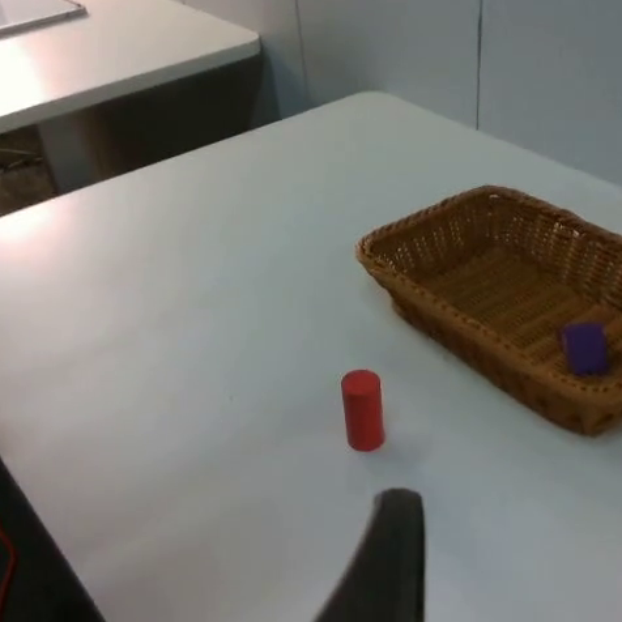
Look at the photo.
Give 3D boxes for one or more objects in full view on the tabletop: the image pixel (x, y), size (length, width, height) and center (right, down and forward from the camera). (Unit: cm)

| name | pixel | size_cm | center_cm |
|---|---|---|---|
| red cylinder | [361, 388] | [2.8, 2.1, 6.0] | [3.9, 7.7, 59.3] |

